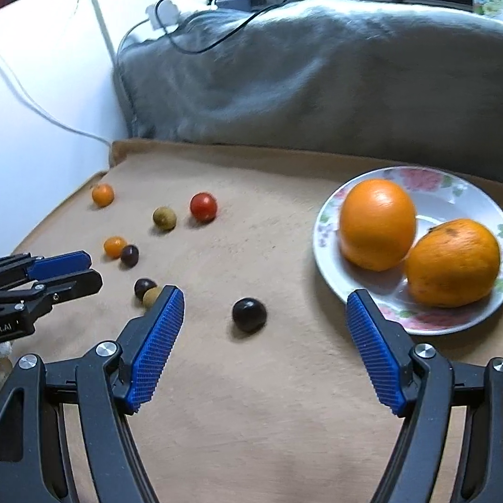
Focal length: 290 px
If the dark round fruit at (248,312) and the black round fruit at (129,255) were packed into a tray keeping their left-to-right order from the photo, which end would the dark round fruit at (248,312) go in, right or left?
=> right
Does moving the plate at (441,196) to the image centre require increasing its x-coordinate?
=> no
Is a rightward move in the image the correct choice for getting from the black round fruit at (129,255) to the dark round fruit at (248,312)?
=> yes
